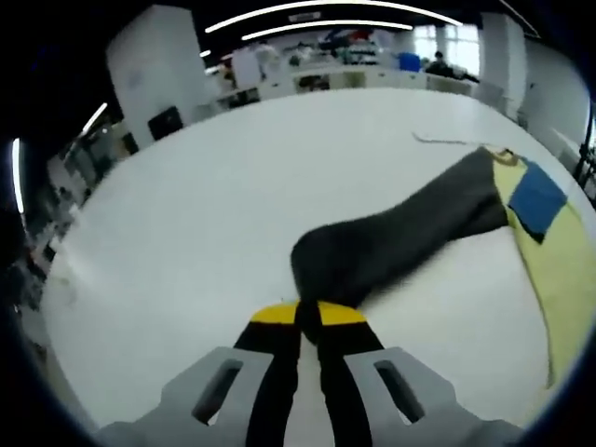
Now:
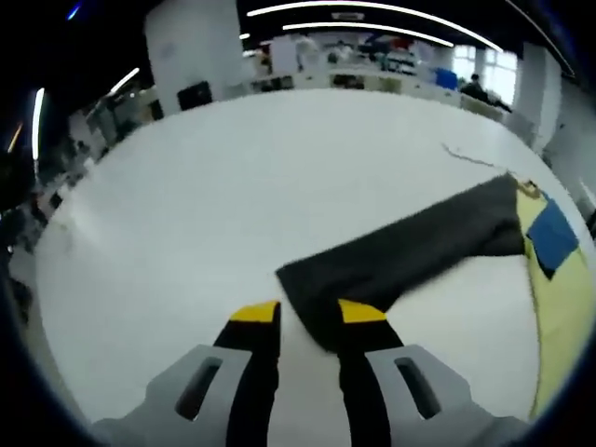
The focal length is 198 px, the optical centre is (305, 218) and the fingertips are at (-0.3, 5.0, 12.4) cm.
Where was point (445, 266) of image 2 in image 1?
[430, 254]
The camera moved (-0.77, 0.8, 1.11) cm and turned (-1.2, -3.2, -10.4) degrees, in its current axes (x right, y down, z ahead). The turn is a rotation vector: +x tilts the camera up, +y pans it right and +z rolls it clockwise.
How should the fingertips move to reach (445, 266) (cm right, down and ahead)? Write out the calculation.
Match in image 1: (430, 254)
Lens distortion: too large to triangulate
Depth ≈ 13.8 cm
Right of the camera ≈ 12.3 cm
Down from the camera ≈ 4.2 cm
Offset = (right, down, depth) - fingertips = (12.3, 4.2, 13.8) - (-0.3, 5.0, 12.4) = (12.6, -0.8, 1.4) cm
Between the fingers? no
